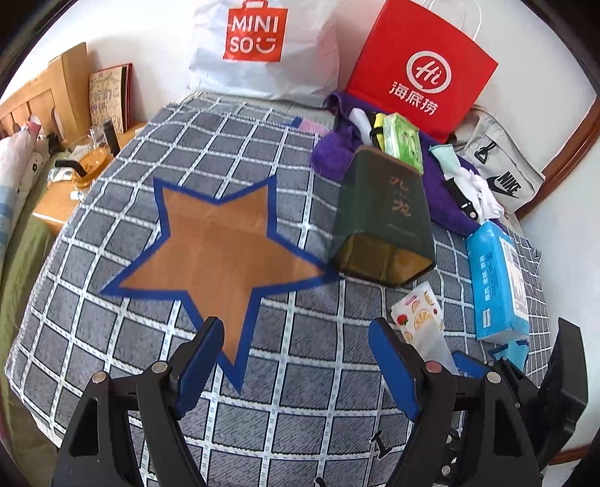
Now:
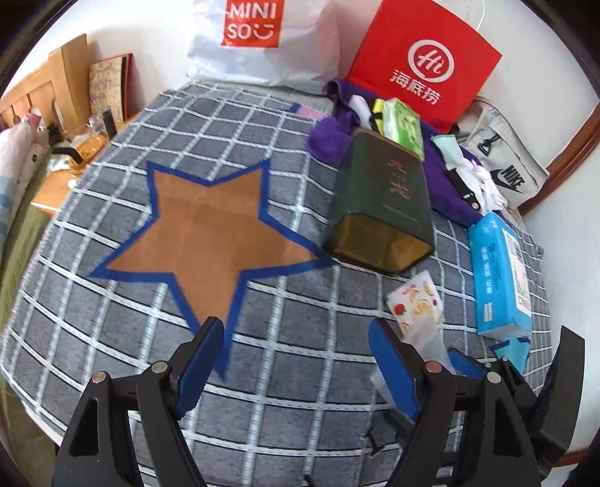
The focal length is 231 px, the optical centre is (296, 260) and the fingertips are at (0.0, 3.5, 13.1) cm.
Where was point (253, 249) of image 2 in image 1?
[263, 266]
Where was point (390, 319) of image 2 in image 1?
[393, 327]
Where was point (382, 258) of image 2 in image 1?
[385, 271]
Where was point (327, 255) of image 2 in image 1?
[333, 270]
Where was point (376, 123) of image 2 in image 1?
[377, 137]
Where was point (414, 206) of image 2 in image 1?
[415, 222]
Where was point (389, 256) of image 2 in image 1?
[391, 269]
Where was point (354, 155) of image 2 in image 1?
[356, 173]
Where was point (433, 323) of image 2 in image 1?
[434, 331]
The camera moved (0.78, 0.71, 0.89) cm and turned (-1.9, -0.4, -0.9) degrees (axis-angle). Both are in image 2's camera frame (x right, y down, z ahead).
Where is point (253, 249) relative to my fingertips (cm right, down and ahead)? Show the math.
Same point in image 1: (263, 266)
Lens distortion: small
Corrected for the turn = (263, 266) rotated by (1.9, 0.4, 0.9) degrees = (265, 258)
Parallax in x = 265 - 253 = 12 px
Pixels from centre = 265 - 296 = -31 px
Depth = (focal length * move right - pixels from centre * move ahead) / parallax = (231 * 0.78 - (-31) * 0.89) / 12 = (180.18 - (-27.59)) / 12 = 207.77 / 12 = 17.3 cm
Right of the camera = (x - centre x) * depth / focal length = (253 - 296) * 17.3 / 231 = -3.2 cm
Down from the camera = (y - centre y) * depth / focal length = (249 - 260) * 17.3 / 231 = -0.8 cm
From the fingertips = (right, down, depth) - fingertips = (-3.2, -0.8, 17.3) - (0.0, 3.5, 13.1) = (-3.2, -4.3, 4.2) cm
Is that point where the fingertips would close? no
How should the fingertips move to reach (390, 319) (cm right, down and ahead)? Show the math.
Same point in image 1: (393, 327)
Lens distortion: small
Corrected for the turn = (393, 327) rotated by (1.9, 0.4, 0.9) degrees = (393, 320)
Parallax in x = 393 - 390 = 3 px, too small to triangulate
Depth ≈ 18.2 cm
Right of the camera ≈ 8.1 cm
Down from the camera ≈ 5.1 cm
From the fingertips = (right, down, depth) - fingertips = (8.1, 5.1, 18.2) - (0.0, 3.5, 13.1) = (8.1, 1.6, 5.1) cm
Is that point where the fingertips would close? no
